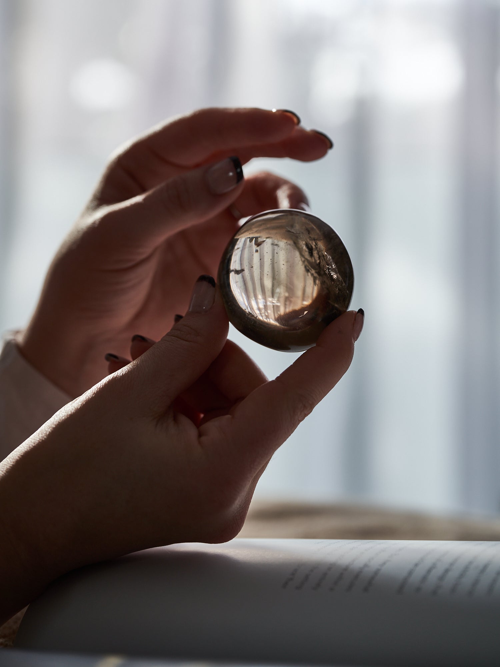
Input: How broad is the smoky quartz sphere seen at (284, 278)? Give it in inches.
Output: ~2.2 inches
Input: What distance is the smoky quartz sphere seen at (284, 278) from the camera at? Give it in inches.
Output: ~13.4 inches
